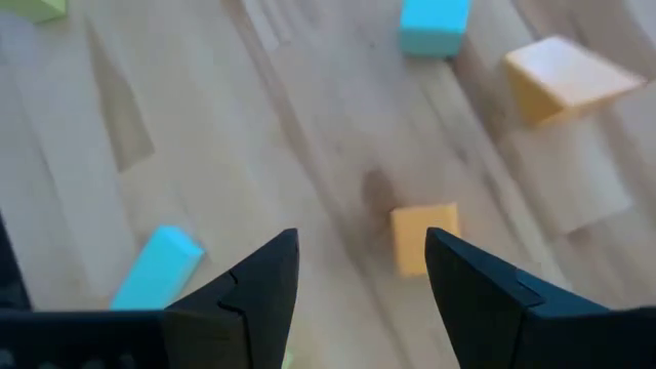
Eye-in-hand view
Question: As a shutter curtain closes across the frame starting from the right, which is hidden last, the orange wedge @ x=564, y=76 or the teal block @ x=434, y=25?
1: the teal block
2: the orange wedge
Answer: 1: the teal block

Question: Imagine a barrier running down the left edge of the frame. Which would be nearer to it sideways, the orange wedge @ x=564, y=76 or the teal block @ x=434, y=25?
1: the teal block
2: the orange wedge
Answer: 1: the teal block

